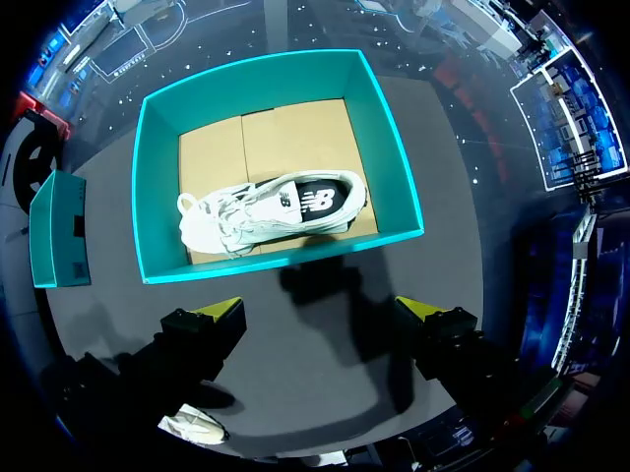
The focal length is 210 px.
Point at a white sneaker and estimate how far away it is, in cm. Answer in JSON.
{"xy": [309, 202], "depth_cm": 30.5}
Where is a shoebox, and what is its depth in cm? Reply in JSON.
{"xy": [261, 118], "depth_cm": 35.7}
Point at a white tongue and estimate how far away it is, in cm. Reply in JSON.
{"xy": [281, 206], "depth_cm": 25.3}
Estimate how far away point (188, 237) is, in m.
0.278
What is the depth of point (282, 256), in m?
0.237
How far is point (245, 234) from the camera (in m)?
0.260
